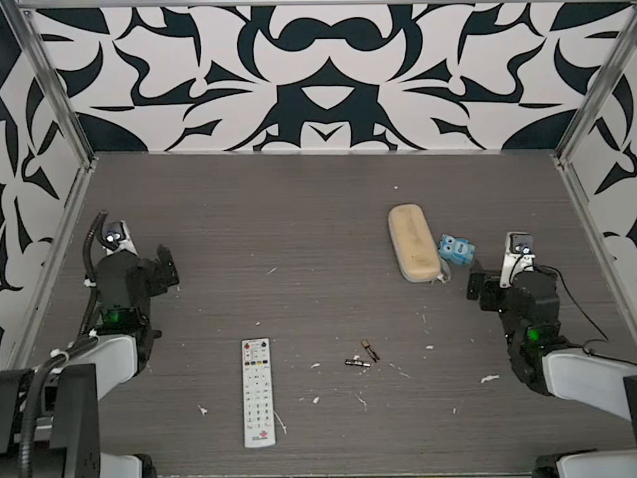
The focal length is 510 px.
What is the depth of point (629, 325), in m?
0.975
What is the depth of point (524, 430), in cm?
82.3
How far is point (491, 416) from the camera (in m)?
0.840
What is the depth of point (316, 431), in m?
0.833
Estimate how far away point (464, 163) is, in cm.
125.0
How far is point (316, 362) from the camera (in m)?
0.902
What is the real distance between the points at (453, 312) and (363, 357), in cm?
20.0
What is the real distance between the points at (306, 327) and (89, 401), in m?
0.514
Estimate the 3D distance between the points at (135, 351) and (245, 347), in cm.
27.6
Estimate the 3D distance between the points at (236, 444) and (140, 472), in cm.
19.6
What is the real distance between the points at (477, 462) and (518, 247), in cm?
34.7
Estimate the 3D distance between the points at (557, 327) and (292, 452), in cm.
44.7
